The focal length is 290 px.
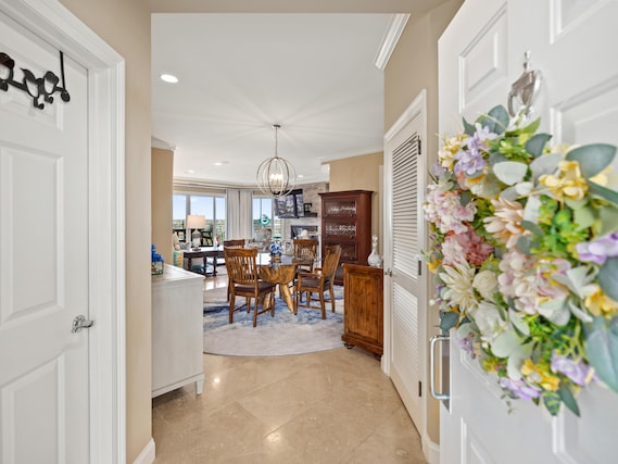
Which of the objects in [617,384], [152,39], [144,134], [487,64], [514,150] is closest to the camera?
[617,384]

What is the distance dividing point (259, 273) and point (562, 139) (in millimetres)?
3789

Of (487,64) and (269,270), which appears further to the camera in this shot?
(269,270)

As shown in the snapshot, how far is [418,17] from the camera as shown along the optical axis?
1.69m

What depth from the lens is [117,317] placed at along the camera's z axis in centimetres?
136

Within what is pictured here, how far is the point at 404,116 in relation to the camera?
6.39 feet

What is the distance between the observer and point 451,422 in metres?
0.89

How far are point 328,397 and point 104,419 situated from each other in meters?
1.48

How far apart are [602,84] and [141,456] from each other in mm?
2225

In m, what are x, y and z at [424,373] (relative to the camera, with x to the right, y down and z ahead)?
(0.69, 0.85, 1.74)

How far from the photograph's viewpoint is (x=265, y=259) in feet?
23.8

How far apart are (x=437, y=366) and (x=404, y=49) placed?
1.94 meters

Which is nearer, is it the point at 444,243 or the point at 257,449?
the point at 444,243

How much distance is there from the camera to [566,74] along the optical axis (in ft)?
1.54

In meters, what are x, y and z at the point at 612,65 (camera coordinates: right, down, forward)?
(0.41, -0.23, 0.39)

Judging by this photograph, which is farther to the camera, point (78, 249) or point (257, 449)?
point (257, 449)

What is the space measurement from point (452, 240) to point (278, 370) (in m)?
2.42

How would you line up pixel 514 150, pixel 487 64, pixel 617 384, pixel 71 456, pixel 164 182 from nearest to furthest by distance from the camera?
pixel 617 384 < pixel 514 150 < pixel 487 64 < pixel 71 456 < pixel 164 182

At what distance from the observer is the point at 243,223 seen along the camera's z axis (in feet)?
30.4

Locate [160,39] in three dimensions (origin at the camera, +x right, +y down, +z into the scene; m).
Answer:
(-1.08, -1.39, 2.14)

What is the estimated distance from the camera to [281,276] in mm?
3987

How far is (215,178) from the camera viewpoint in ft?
27.4

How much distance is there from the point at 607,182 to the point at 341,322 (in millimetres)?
3786
